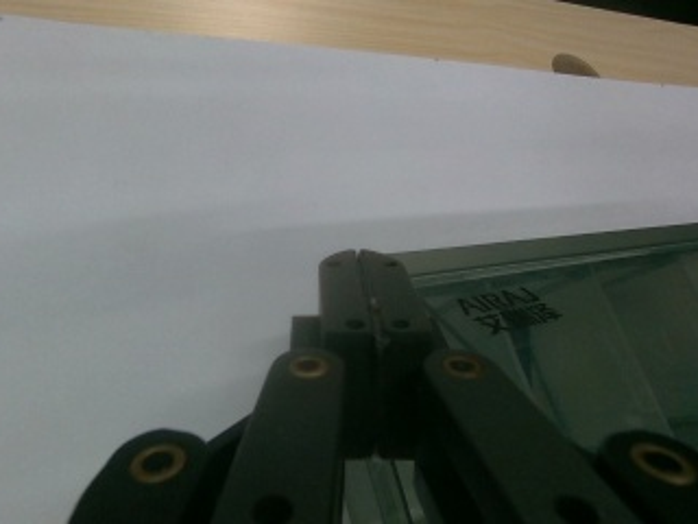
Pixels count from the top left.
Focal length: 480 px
| the spot at x=341, y=284 depth from viewpoint | 9.7 centimetres |
| the spot at x=583, y=188 depth from viewpoint | 26.2 centimetres |
| the spot at x=262, y=153 depth from viewpoint | 18.9 centimetres |
| the spot at x=203, y=431 depth from viewpoint | 13.9 centimetres |
